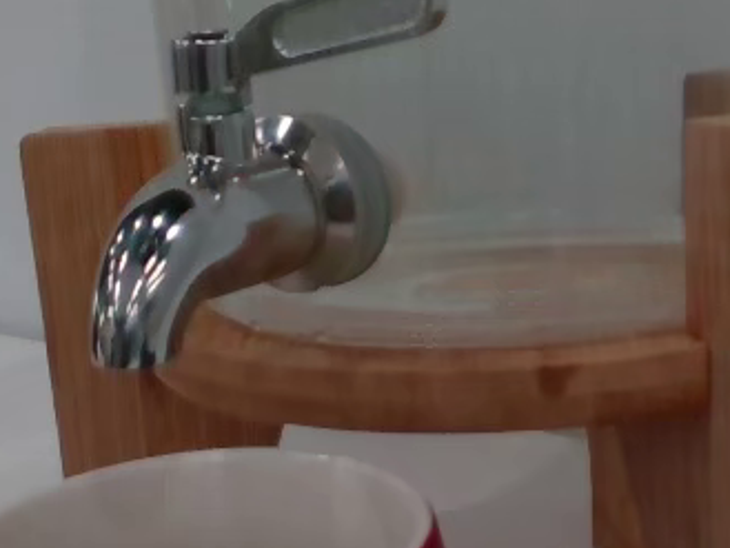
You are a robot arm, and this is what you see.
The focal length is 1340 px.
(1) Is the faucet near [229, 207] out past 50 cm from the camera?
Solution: no
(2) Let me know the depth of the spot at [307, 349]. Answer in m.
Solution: ~0.254 m
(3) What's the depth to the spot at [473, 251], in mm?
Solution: ~252 mm
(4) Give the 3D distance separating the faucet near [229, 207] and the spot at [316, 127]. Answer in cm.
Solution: ~2.6 cm
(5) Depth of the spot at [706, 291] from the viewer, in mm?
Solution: ~237 mm
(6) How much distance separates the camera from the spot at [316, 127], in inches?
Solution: ~9.6 in
